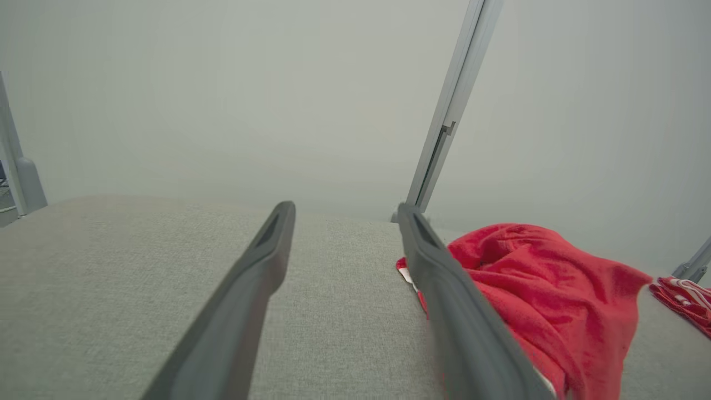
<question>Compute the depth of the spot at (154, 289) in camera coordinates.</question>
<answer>0.245 metres</answer>
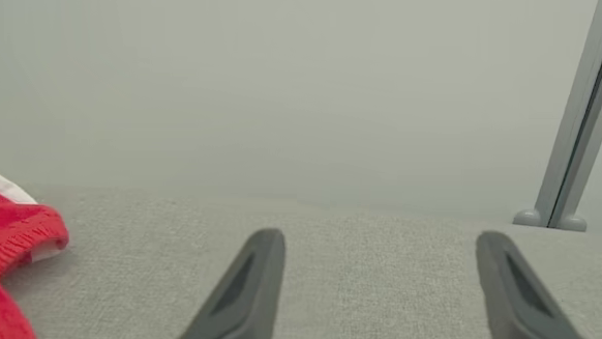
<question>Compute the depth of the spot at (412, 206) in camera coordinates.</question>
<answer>0.723 metres</answer>
